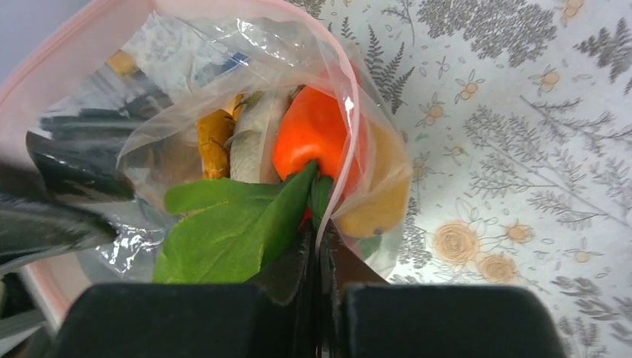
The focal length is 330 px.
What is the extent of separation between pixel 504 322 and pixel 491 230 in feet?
1.00

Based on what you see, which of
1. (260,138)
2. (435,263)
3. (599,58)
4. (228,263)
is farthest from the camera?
(435,263)

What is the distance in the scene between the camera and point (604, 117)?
255 mm

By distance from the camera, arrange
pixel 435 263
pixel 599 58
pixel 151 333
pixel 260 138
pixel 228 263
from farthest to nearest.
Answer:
pixel 435 263 > pixel 599 58 > pixel 260 138 > pixel 228 263 > pixel 151 333

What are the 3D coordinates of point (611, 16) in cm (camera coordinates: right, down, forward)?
(22.8, -12.6, 25.1)

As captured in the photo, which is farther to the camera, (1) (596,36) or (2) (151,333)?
(1) (596,36)

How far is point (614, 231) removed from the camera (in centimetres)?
25.5

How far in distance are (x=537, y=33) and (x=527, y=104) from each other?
0.194ft

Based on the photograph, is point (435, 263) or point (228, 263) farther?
point (435, 263)

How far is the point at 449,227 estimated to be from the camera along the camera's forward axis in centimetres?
31.5

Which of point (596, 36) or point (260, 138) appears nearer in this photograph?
point (260, 138)

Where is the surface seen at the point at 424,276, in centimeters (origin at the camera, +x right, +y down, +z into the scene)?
(11.0, 9.9, 32.9)

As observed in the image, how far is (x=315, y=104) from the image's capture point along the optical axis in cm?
14.3

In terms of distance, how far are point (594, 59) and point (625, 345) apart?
228 millimetres

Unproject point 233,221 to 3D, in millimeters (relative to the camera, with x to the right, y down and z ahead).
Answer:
(-30, 16, 121)

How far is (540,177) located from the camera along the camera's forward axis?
0.912ft

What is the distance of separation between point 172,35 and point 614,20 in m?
0.52

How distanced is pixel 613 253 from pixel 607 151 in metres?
0.08

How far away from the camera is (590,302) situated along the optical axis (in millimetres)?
264

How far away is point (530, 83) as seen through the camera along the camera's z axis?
0.28 meters

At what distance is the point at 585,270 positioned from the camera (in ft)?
0.87

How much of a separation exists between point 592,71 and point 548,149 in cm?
6.7

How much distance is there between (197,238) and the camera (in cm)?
11.7
